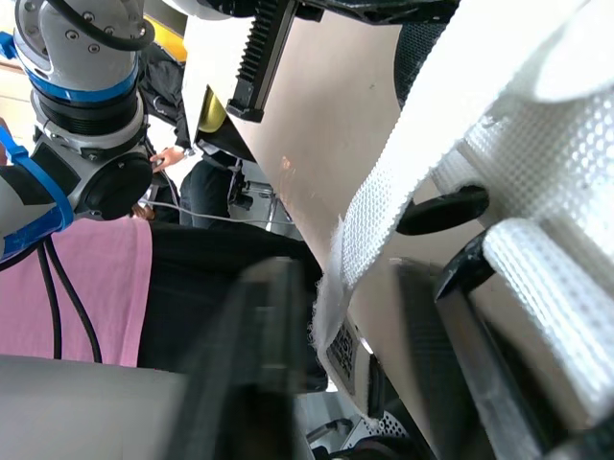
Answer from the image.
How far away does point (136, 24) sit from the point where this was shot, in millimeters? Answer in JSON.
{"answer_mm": 187}

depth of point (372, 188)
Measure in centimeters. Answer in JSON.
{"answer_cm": 8.0}

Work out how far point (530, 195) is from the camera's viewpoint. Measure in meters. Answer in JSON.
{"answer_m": 0.075}

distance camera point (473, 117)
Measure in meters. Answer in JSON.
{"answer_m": 0.066}

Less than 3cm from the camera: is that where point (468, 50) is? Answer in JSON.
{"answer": false}

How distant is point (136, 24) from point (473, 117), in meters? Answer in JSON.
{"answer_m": 0.187}

